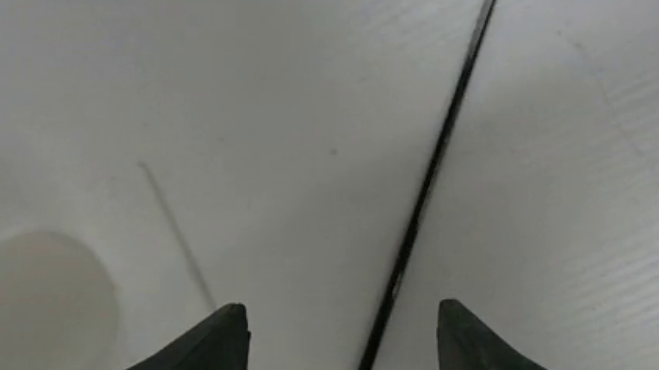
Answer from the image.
[request] What is the distance that the fingertips are from the glossy dark chopstick?
[reply] The glossy dark chopstick is 0.101 m away.
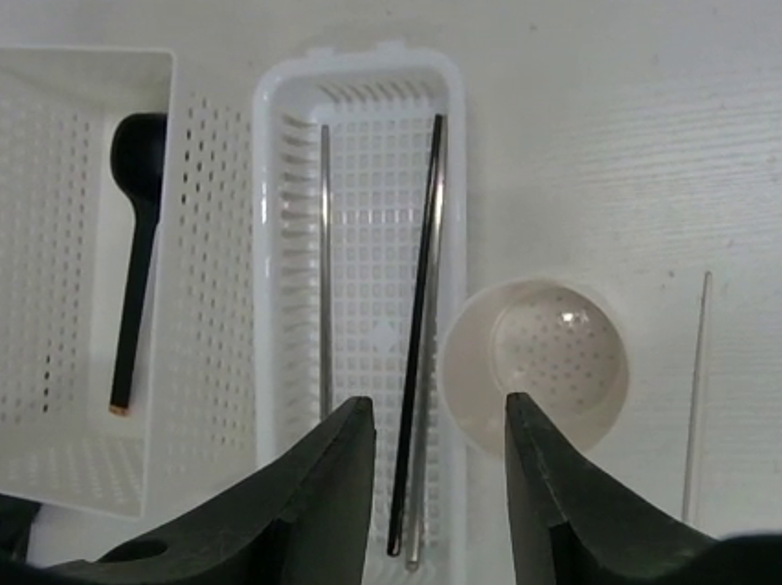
[request] What is the distance that the fingertips are from the black spoon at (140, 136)?
[reply] The black spoon is 0.278 m away.
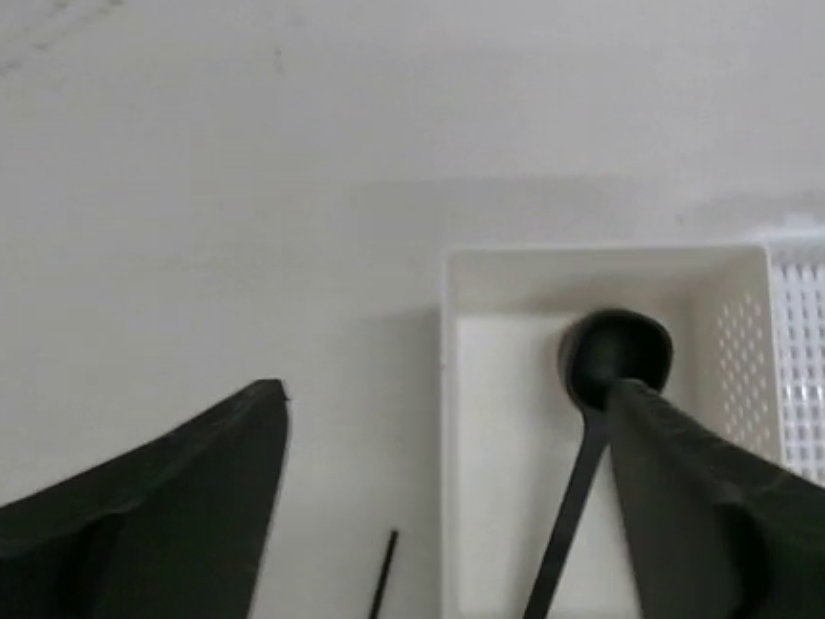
[request] What is the distance that the fingertips are from the perforated basket at (824, 342)?
[reply] The perforated basket at (824, 342) is 0.276 m away.
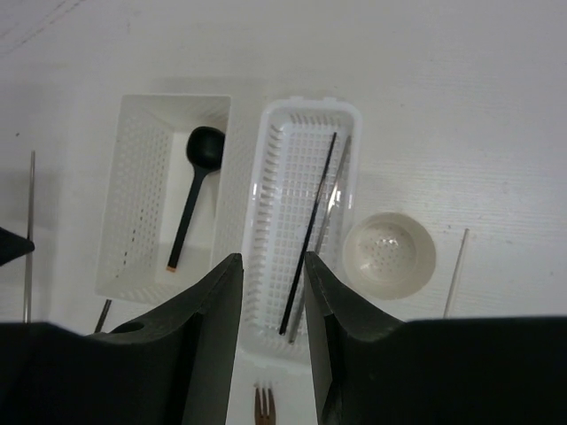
[request] What is the distance that the fingertips are from the black spoon?
[reply] The black spoon is 0.254 m away.
